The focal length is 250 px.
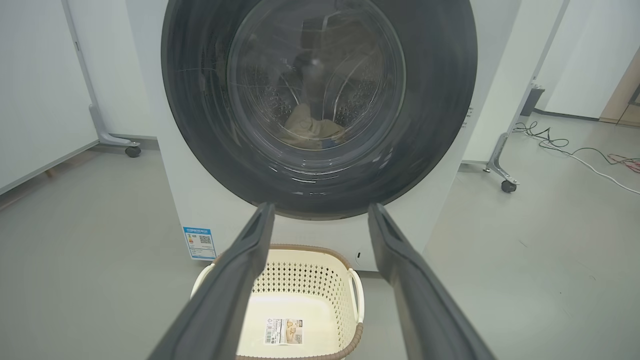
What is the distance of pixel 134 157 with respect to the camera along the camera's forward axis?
3.741 feet

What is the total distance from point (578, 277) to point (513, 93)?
2.523 ft

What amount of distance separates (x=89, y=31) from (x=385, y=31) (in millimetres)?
1299

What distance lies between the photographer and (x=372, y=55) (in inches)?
15.90

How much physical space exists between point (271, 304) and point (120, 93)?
1.216 metres

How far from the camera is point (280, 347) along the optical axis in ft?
1.568

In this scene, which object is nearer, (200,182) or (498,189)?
(200,182)

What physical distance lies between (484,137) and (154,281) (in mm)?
1402

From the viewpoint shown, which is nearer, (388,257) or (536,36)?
(388,257)

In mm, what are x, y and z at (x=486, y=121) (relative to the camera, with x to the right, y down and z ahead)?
(779, -247, 1116)

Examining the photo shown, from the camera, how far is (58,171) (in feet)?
3.220

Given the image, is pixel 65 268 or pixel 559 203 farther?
pixel 559 203

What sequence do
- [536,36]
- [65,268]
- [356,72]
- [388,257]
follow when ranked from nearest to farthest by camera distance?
[388,257] → [356,72] → [65,268] → [536,36]

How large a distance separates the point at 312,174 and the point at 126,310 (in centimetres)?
51.9

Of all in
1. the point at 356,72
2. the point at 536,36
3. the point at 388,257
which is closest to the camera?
the point at 388,257

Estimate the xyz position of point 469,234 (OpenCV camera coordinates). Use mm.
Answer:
(517, 207, 832)

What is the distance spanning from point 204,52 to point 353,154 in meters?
0.306

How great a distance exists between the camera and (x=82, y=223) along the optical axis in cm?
74.4

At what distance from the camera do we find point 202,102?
1.317ft

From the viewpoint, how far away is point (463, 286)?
0.646 m

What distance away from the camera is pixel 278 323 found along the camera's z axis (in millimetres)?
520

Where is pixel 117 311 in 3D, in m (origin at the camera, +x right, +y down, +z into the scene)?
(-0.449, 0.305, 0.524)

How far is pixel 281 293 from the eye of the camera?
1.884 ft
